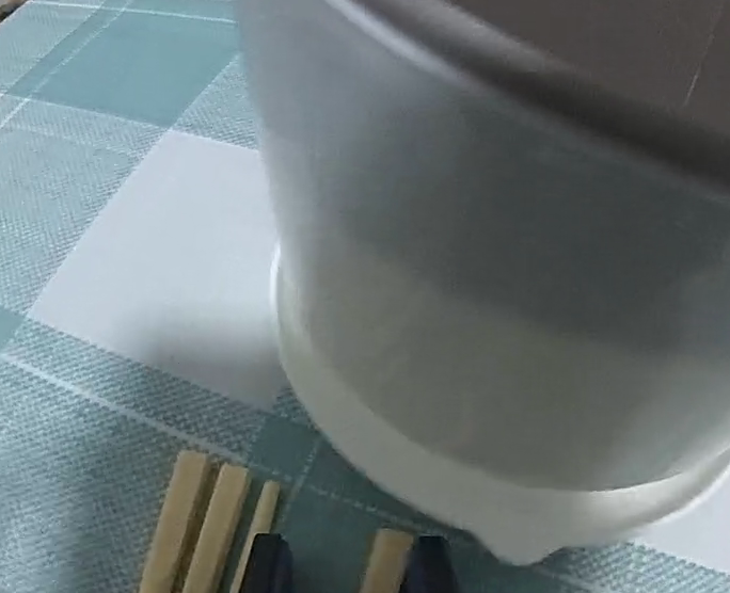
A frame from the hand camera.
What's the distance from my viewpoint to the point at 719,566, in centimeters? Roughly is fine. 12
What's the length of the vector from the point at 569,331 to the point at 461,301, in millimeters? 11
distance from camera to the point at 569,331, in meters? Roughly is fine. 0.06
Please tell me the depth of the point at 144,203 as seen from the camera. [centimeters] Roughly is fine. 17
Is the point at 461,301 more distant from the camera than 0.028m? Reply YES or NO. YES
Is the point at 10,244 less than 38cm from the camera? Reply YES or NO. YES
